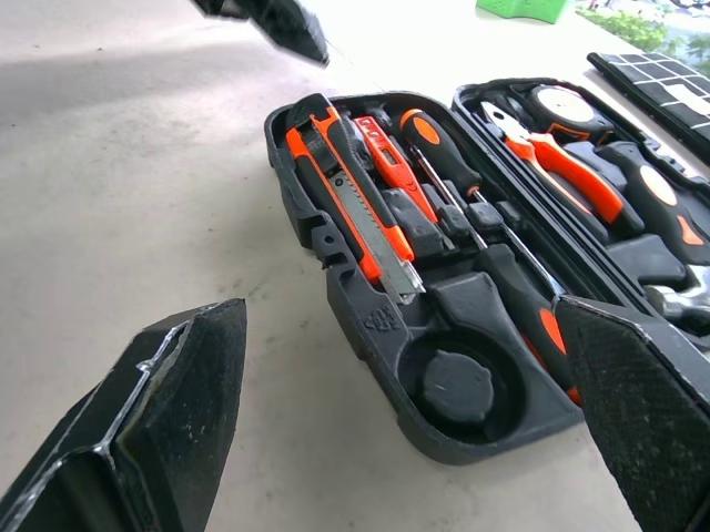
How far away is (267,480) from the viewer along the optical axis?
6.89 inches

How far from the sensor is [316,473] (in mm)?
179

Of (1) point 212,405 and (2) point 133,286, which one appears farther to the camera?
(2) point 133,286

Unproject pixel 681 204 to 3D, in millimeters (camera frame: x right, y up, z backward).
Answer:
(211, 42, -273)

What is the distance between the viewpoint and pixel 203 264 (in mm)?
235

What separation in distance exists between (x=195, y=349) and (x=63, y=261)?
0.195 m

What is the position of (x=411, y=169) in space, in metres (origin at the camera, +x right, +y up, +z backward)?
(0.040, 0.066, -0.287)

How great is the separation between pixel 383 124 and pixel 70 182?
0.200 m

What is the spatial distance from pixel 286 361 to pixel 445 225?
0.390 ft

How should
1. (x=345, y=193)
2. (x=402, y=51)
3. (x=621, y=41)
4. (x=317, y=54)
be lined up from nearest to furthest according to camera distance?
1. (x=345, y=193)
2. (x=317, y=54)
3. (x=402, y=51)
4. (x=621, y=41)

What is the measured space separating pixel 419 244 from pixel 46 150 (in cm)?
23.9

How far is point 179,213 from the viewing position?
0.832ft

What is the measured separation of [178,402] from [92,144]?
273 mm

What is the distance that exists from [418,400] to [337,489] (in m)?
0.050

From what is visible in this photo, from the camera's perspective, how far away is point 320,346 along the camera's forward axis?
8.51 inches

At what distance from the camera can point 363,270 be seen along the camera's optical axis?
8.90 inches

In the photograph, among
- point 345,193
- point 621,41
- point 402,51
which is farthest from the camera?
point 621,41

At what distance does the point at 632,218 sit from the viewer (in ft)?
0.885

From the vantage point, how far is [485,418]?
0.619 ft

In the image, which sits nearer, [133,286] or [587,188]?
[133,286]

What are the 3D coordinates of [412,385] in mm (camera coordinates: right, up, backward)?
(28, -52, -196)

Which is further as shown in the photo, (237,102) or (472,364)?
(237,102)

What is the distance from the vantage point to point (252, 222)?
0.847ft
